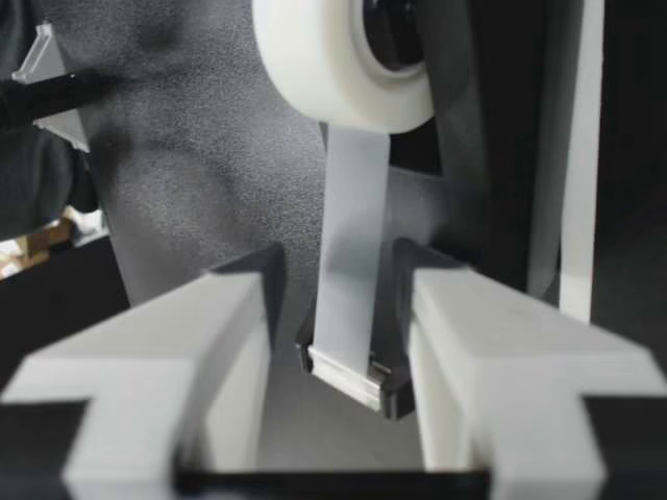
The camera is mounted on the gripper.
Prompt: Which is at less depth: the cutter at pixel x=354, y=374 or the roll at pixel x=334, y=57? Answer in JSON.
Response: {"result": "roll"}

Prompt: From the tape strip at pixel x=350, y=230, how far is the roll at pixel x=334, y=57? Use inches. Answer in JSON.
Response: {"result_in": 1.8}

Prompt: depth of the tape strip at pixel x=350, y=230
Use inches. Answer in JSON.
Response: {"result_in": 6.3}

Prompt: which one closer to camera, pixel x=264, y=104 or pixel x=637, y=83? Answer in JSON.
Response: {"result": "pixel x=637, y=83"}

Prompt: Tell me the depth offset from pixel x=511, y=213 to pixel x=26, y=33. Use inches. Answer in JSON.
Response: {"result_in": 21.9}

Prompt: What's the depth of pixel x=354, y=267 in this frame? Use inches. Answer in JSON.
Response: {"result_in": 6.3}

